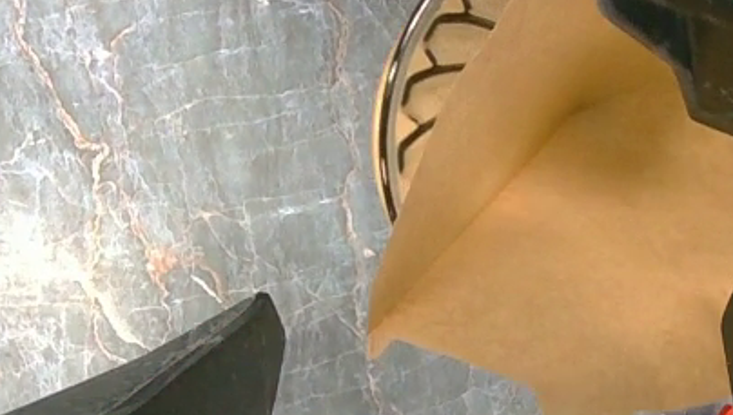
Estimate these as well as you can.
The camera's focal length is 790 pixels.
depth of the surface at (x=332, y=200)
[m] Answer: It's roughly 0.316 metres from the lens.
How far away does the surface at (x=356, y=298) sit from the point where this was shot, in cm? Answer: Somewhere near 32.3 centimetres.
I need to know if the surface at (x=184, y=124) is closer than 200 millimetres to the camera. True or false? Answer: false
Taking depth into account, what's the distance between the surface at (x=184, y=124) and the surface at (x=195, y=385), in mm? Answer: I'd say 205 millimetres.
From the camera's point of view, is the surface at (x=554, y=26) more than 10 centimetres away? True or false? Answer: true
